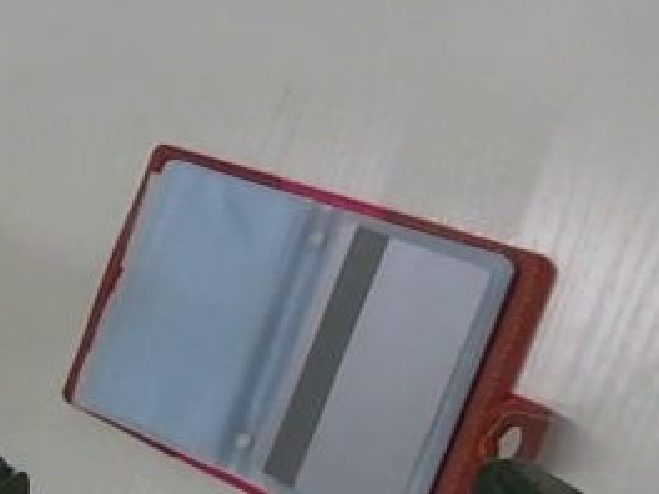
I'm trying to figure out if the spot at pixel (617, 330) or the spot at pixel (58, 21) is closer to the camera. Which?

Pretty sure it's the spot at pixel (617, 330).

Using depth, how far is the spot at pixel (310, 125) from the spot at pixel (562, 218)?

Best guess: 9.5 cm.

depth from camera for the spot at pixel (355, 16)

Maybe 34.6 cm.

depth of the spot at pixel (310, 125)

34.4 cm, roughly.

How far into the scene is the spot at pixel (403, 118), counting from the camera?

That's 32.9 cm.

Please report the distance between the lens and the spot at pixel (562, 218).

Its depth is about 29.6 cm.

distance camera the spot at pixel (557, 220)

Roughly 29.7 cm from the viewpoint.

